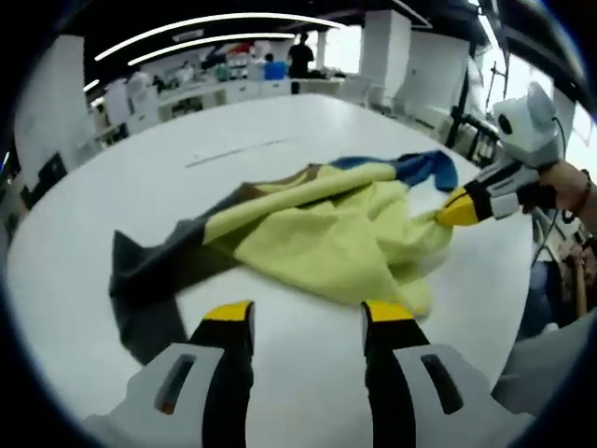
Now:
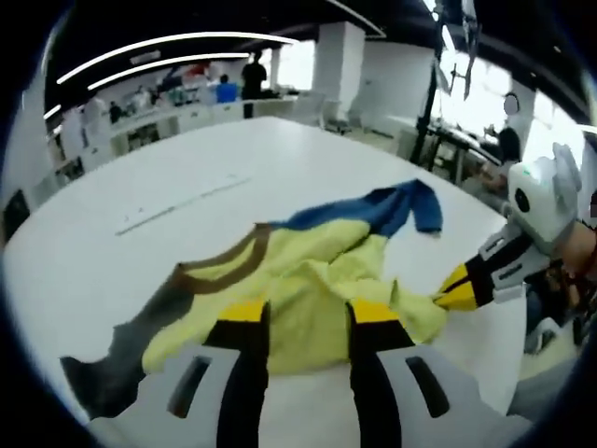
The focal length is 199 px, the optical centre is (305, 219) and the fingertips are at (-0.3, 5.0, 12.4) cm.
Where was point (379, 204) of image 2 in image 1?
[405, 162]
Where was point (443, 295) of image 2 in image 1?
[444, 209]
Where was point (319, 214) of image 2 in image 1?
[357, 160]
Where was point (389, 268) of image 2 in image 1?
[408, 209]
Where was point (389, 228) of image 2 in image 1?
[411, 180]
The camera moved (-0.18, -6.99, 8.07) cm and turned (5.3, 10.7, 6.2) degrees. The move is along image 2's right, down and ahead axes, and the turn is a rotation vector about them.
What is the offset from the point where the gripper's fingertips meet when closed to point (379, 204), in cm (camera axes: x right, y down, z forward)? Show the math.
Match in image 1: (405, 162)
Lens distortion: too large to triangulate
Estimated depth ≈ 28.9 cm
Right of the camera ≈ 11.2 cm
Down from the camera ≈ -2.2 cm
From the fingertips = (right, down, depth) − fingertips = (11.2, -2.2, 28.9) − (-0.3, 5.0, 12.4) = (11.5, -7.2, 16.5) cm
Between the fingers? no
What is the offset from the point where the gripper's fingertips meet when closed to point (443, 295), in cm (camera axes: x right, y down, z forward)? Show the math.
Match in image 1: (444, 209)
Lens distortion: too large to triangulate
Estimated depth ≈ 15.7 cm
Right of the camera ≈ 14.2 cm
Down from the camera ≈ 7.9 cm
From the fingertips = (right, down, depth) − fingertips = (14.2, 7.9, 15.7) − (-0.3, 5.0, 12.4) = (14.5, 2.9, 3.3) cm
Between the fingers? no
